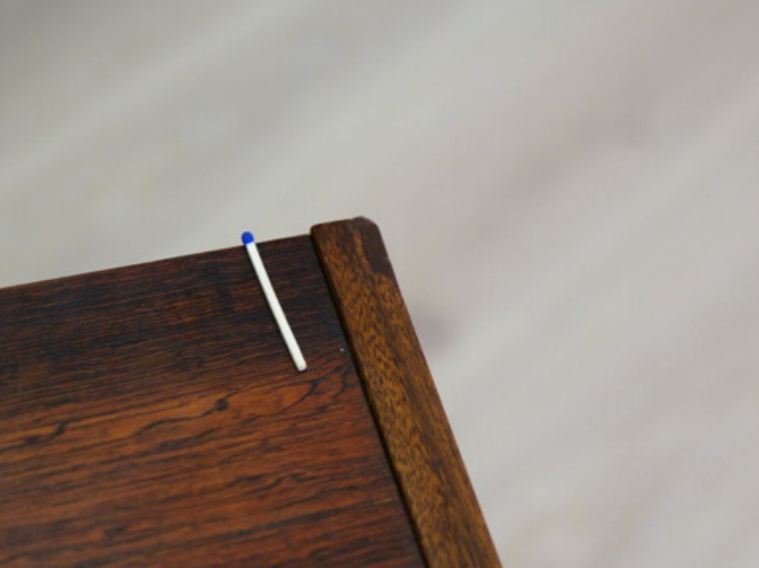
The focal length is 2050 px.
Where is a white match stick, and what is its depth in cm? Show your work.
Pixel: (273, 301)
Edge pixels: (244, 233), (303, 368)
Apparent span = √((303 − 244)² + (368 − 233)²) = 147 px
True span ≈ 3.6 cm
Distance from the camera = focal length × true span ÷ apparent span = 2050 × 3.6 ÷ 147 = 50.2 cm
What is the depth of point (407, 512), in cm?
45.9
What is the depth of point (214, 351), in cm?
48.6
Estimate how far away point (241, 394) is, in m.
0.48
